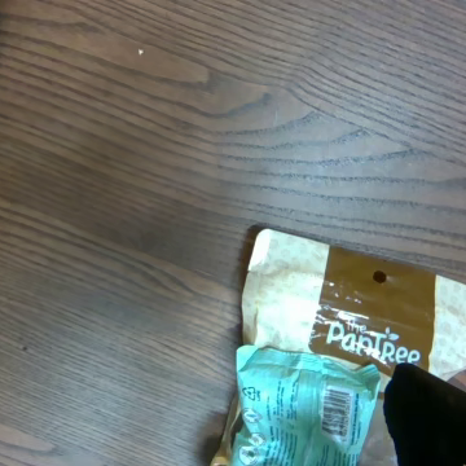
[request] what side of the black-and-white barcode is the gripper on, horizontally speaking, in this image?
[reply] left
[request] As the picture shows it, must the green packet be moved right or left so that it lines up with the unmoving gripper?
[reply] left
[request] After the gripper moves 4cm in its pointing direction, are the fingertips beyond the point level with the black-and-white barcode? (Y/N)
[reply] N
